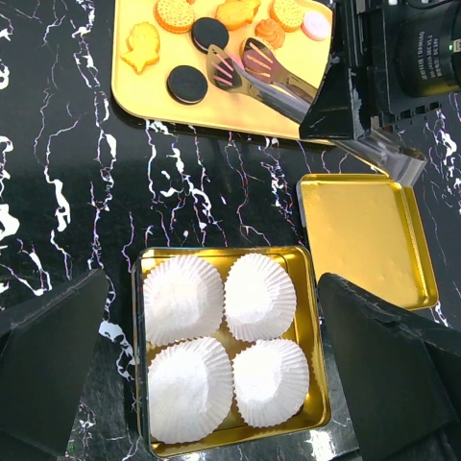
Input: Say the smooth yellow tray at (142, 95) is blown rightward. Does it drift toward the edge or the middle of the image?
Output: the middle
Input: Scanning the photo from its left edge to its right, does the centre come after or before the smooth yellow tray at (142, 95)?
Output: after
